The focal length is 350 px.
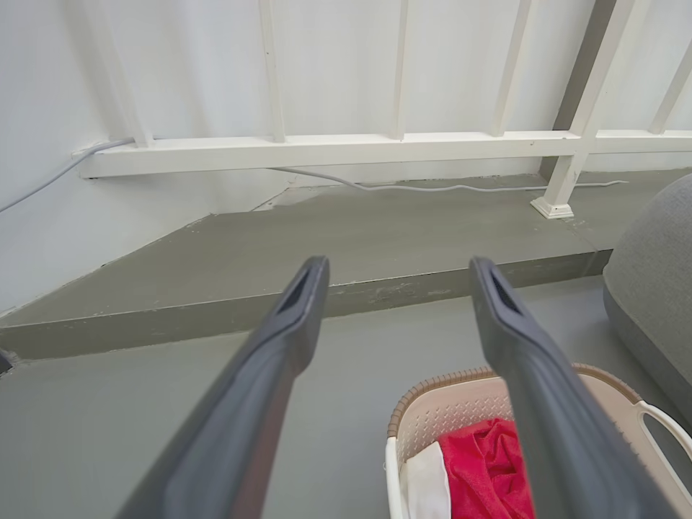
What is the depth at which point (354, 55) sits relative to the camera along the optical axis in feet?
2.37

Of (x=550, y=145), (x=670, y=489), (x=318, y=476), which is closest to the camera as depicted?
(x=670, y=489)

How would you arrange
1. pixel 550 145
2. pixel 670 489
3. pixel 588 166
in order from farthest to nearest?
pixel 588 166 > pixel 550 145 > pixel 670 489

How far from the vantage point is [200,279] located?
1.961ft

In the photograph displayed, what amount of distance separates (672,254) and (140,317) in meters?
0.75

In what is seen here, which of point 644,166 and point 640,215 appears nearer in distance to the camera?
point 640,215

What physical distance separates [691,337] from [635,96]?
2.499ft

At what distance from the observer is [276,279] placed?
1.955 ft

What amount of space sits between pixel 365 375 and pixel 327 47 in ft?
2.08

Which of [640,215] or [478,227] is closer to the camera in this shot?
[640,215]

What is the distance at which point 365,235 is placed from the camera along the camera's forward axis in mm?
688

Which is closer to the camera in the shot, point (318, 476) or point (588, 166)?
point (318, 476)

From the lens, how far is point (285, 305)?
3.63 inches

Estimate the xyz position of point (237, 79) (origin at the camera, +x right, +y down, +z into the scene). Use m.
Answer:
(-0.205, -0.340, 0.672)

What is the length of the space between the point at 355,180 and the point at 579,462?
2.798ft

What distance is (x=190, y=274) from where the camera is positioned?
23.85 inches

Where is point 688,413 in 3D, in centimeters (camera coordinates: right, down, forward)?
(46.4, 21.2, 41.8)

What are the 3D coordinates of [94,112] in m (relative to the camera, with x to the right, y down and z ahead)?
(-0.350, -0.206, 0.508)

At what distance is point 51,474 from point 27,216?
1.085 feet

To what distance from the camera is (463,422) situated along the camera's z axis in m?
0.40

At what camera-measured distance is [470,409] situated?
397 mm

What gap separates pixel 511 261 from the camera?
0.63 meters

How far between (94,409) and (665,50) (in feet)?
4.53
